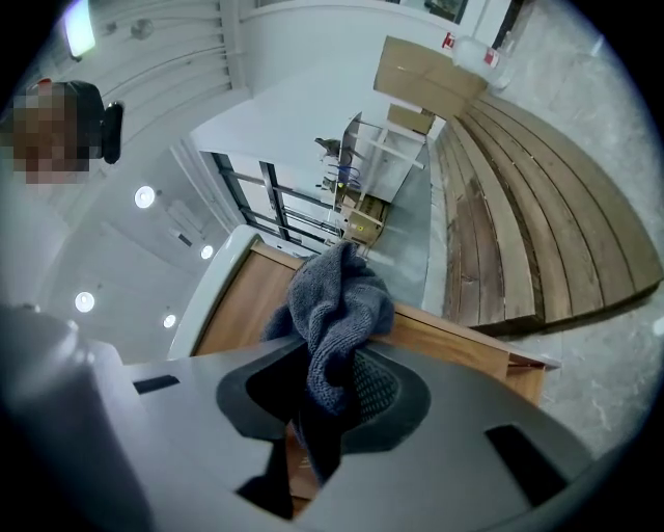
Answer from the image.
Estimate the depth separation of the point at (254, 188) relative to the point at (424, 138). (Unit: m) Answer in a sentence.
Compared with the point at (424, 138), the point at (254, 188) is farther from the lens by 2.52 m.
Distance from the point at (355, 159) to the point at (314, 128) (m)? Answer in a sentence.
The vector from the point at (314, 128) to the point at (355, 159) has a length of 0.80 m.
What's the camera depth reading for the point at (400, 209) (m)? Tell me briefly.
The camera depth at the point at (400, 209) is 1.43 m.
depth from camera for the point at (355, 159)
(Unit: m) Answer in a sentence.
The z-distance from the camera to the point at (355, 159) is 1.59 m.
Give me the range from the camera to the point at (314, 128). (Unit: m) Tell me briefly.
The depth of the point at (314, 128) is 1.71 m.
